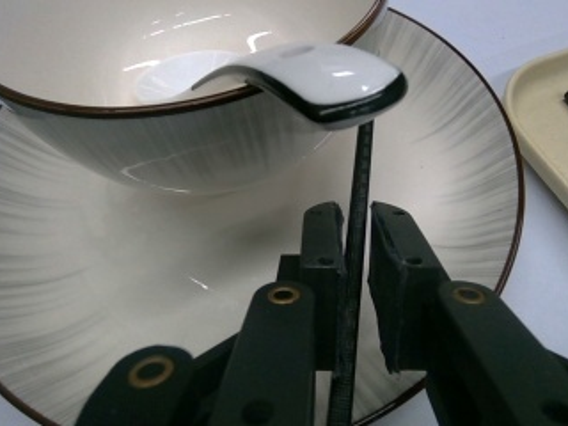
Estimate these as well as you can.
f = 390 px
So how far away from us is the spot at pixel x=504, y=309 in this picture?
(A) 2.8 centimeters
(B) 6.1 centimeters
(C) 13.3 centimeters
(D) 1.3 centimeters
(B) 6.1 centimeters

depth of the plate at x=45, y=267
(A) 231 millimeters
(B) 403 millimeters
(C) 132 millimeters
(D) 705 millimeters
(C) 132 millimeters

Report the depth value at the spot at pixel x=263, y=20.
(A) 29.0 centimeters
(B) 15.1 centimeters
(B) 15.1 centimeters

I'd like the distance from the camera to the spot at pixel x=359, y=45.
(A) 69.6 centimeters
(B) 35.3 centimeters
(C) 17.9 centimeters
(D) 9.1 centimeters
(D) 9.1 centimeters

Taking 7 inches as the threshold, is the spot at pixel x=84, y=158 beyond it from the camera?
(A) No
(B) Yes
(A) No

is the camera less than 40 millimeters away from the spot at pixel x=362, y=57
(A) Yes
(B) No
(B) No

